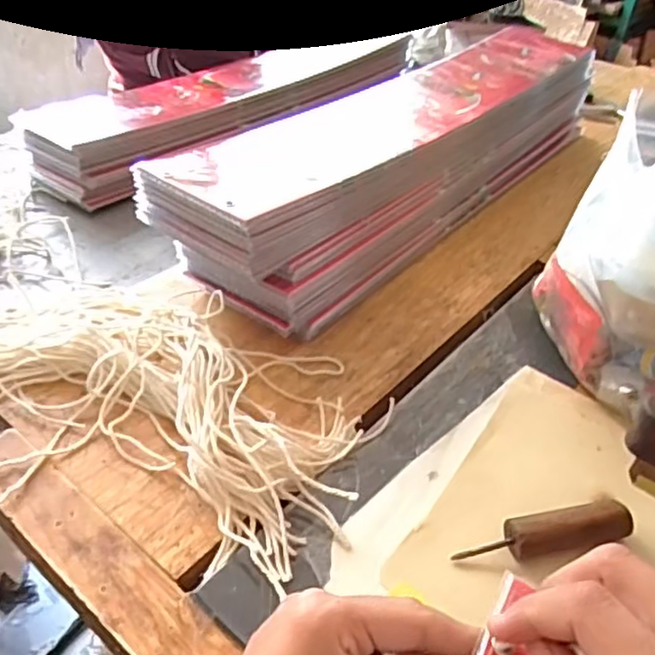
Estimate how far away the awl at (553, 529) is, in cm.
32.9
